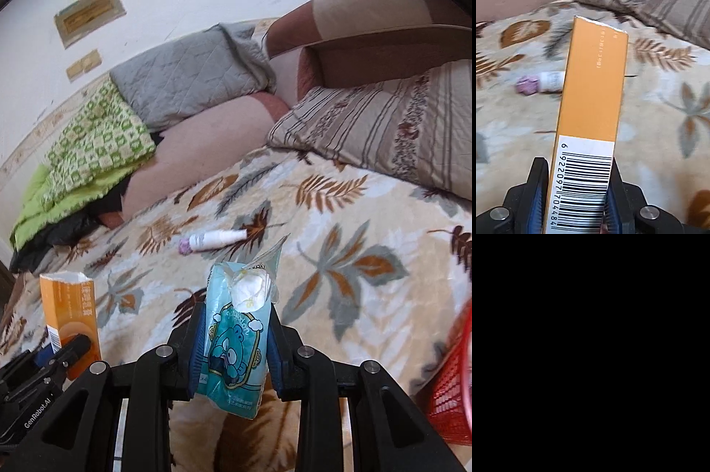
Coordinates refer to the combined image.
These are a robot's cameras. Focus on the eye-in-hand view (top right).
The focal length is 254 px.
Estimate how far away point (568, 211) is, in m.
0.092
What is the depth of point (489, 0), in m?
0.627
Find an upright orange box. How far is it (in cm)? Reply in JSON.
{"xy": [588, 129], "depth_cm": 9.5}
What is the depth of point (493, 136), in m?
0.294
